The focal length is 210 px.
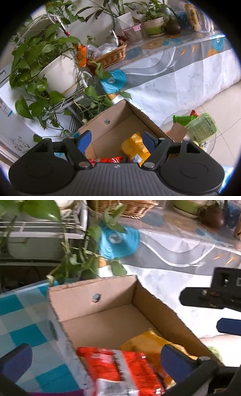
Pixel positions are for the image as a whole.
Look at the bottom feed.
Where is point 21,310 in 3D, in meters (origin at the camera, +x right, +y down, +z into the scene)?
(-0.199, 0.026, 0.392)

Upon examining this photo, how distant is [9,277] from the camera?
0.673 meters

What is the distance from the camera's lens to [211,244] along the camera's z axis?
1.787 feet

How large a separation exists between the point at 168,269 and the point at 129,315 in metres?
0.210

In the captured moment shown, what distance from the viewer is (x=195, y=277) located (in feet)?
1.977

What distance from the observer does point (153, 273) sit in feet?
1.850

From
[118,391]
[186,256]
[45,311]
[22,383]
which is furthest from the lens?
[186,256]

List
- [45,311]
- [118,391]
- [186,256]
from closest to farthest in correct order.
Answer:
[118,391] → [45,311] → [186,256]

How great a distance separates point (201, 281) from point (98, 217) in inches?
14.53

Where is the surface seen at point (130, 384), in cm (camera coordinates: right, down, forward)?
(1.2, 8.9, 20.5)

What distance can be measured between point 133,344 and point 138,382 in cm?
10.8

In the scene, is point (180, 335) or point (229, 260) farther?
point (229, 260)

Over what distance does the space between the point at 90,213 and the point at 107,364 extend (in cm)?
34.8

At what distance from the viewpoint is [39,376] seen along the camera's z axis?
283 millimetres

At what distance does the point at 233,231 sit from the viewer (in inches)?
30.02

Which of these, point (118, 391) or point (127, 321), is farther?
point (127, 321)

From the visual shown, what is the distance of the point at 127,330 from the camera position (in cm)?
39.1

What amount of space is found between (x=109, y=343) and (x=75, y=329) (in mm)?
65

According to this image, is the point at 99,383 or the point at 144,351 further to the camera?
the point at 144,351

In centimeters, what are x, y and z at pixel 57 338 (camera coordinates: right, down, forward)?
(-10.0, 6.6, 32.2)

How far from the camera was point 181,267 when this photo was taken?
56.9cm

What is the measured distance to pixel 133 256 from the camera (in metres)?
0.512

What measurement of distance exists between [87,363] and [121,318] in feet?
0.620
